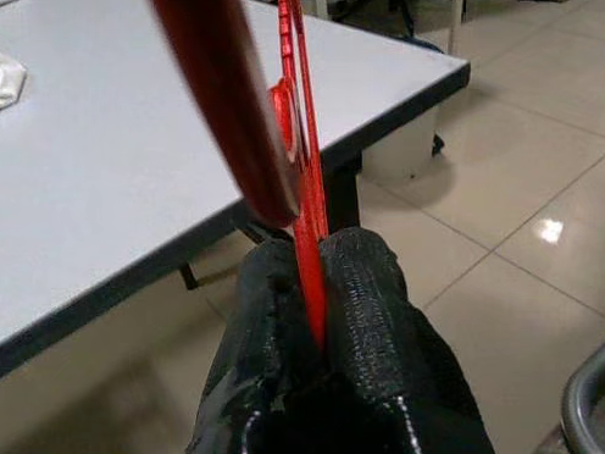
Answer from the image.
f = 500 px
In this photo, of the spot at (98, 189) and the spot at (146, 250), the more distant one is the spot at (98, 189).
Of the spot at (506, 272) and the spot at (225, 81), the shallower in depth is the spot at (225, 81).
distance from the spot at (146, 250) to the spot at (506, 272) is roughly 949mm
